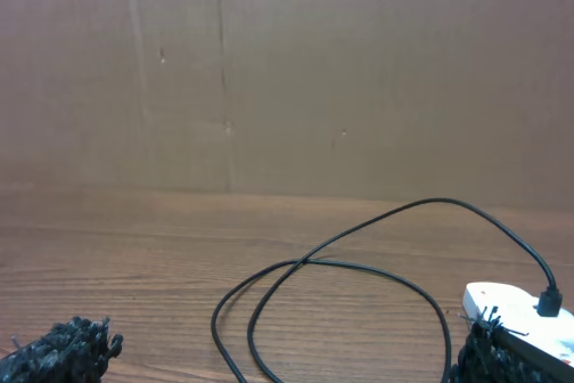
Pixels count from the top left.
The side offset from the fingertips to the socket at (519, 315) works out to 18 cm right.
The gripper's remaining advance to be level with the socket at (519, 315) is 16 cm.
